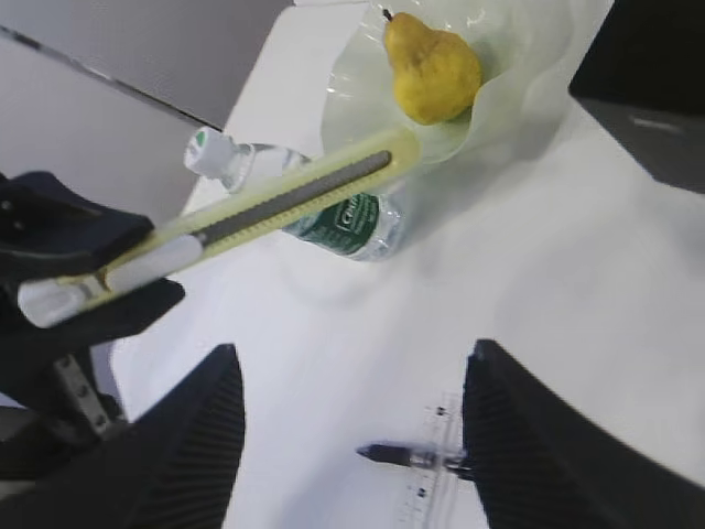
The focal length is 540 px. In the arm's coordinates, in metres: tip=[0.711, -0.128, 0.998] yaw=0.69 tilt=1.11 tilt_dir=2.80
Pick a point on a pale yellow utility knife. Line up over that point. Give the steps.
Pale yellow utility knife: at (277, 203)
Where the gripper would land: (672, 433)
Offset right in the image: about -0.038 m
Offset up in the image: about 0.057 m
Image right, in the arm's axes = (cos(yaw), sin(yaw)) = (cos(0.69), sin(0.69)) = (0.771, 0.637)
Image up, in the arm's axes = (-sin(yaw), cos(yaw)) = (-0.637, 0.771)
Move = offset right * image right + offset up * image up = -0.038 * (0.771, 0.637) + 0.057 * (-0.637, 0.771) = (-0.066, 0.020) m
Target = tip + move = (0.711, -0.128) + (-0.066, 0.020) = (0.645, -0.108) m
Distance to move = sqrt((-0.066)^2 + 0.020^2) = 0.069 m
Lined up already (within 0.02 m)? 0.069 >= 0.02, so no
